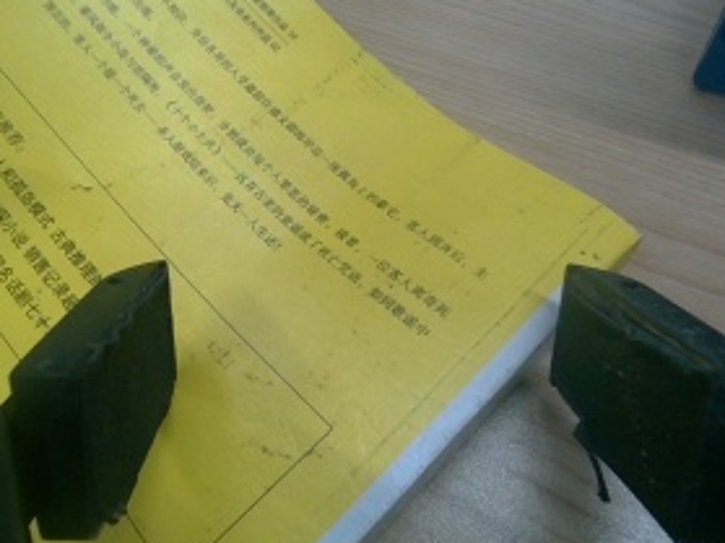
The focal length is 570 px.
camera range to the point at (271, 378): 9 centimetres
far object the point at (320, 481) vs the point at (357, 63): the point at (357, 63)
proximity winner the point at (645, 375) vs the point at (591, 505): the point at (645, 375)
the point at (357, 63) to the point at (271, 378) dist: 8 centimetres
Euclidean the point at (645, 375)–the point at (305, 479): 5 centimetres
